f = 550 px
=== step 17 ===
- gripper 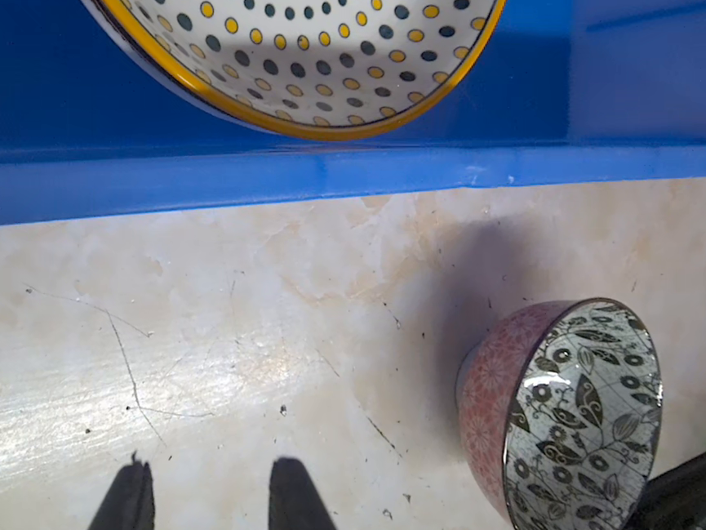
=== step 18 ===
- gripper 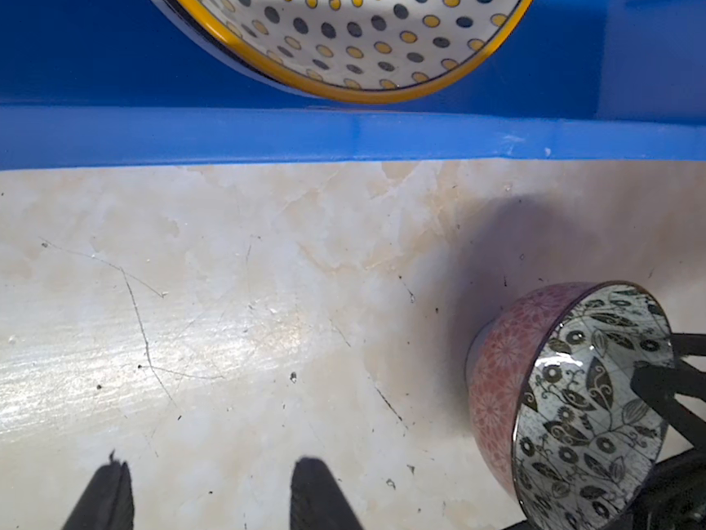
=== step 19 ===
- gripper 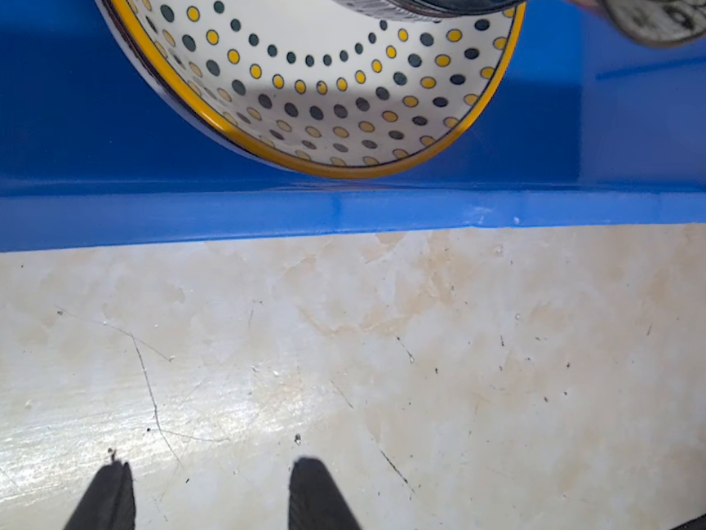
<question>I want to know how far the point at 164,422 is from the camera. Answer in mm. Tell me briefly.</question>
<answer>It's 238 mm away.</answer>
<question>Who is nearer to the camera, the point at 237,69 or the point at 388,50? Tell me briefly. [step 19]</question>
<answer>The point at 237,69.</answer>
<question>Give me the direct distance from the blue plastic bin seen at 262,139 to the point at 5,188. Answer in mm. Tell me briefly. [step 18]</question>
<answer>They're about 113 mm apart.</answer>
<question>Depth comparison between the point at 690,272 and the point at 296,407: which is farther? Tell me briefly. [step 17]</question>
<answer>Probably the point at 690,272.</answer>
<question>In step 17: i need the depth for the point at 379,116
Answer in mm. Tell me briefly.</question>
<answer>200 mm.</answer>
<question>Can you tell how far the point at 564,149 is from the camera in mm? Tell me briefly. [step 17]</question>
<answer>204 mm.</answer>
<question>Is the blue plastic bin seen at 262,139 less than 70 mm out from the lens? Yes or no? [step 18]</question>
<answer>no</answer>
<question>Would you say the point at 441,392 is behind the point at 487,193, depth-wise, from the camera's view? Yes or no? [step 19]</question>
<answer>yes</answer>
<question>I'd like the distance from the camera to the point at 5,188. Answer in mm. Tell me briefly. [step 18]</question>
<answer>Somewhere near 172 mm.</answer>
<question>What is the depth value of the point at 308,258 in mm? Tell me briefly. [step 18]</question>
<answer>Depth: 261 mm.</answer>
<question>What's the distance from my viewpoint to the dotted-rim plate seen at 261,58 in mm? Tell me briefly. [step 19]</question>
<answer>That's 203 mm.</answer>
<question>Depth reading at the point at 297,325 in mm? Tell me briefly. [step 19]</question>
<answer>Roughly 274 mm from the viewpoint.</answer>
